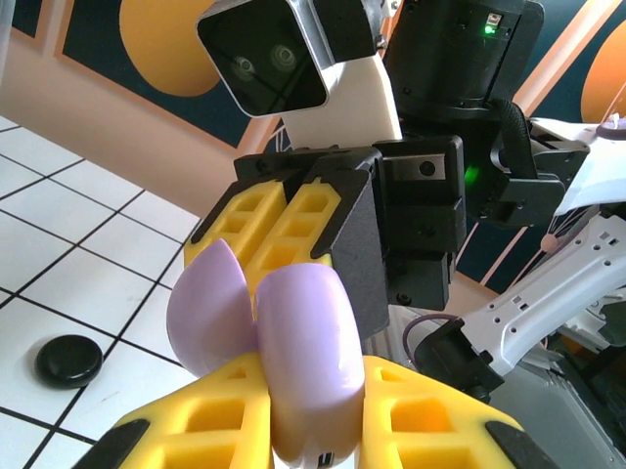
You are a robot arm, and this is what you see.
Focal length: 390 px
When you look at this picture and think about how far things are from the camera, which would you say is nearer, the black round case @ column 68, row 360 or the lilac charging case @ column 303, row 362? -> the lilac charging case
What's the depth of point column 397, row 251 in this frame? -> approximately 6 in
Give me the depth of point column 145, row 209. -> approximately 23 in
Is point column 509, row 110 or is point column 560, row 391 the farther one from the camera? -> point column 560, row 391
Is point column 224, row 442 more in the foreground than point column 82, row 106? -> yes
